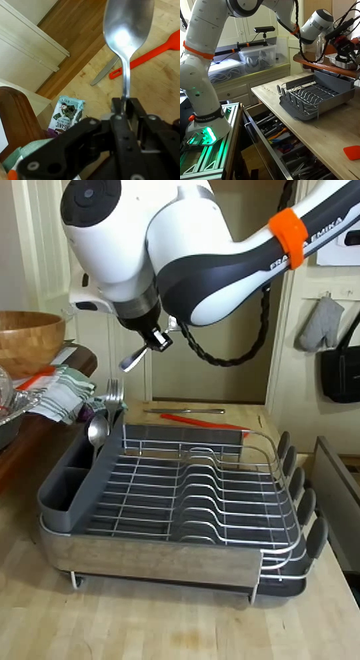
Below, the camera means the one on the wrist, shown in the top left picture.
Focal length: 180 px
farther from camera: the silver spoon located at (127, 27) than the point at (51, 154)? yep
Which is farther away in this picture, the point at (96, 42) or the point at (139, 129)? the point at (96, 42)
How far does the camera sit from the point at (109, 59)? Answer in cm. 56.1cm
